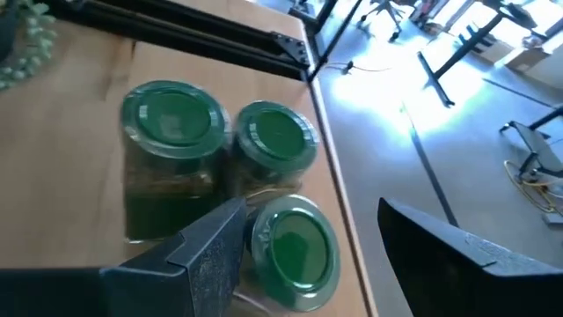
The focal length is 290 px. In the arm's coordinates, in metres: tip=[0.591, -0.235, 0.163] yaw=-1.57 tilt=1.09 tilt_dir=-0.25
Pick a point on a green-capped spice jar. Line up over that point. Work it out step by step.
Green-capped spice jar: at (174, 119)
Where the gripper would land: (297, 222)
Gap right in the image ≈ -0.058 m
Gap up in the image ≈ 0.035 m
Image right, in the arm's axes = (cos(yaw), sin(yaw)) = (cos(-1.57), sin(-1.57)) = (0.001, -1.000)
Image up, in the arm's axes = (-sin(yaw), cos(yaw)) = (1.000, 0.001)
Move = gap right × image right + gap up × image up = -0.058 × (0.001, -1.000) + 0.035 × (1.000, 0.001) = (0.035, 0.058) m
Goal = tip + move = (0.591, -0.235) + (0.035, 0.058) = (0.626, -0.177) m
Length of the move = √(0.035² + 0.058²) = 0.068 m
Lined up before the move (within 0.02 m)? 0.068 ≥ 0.02, so no
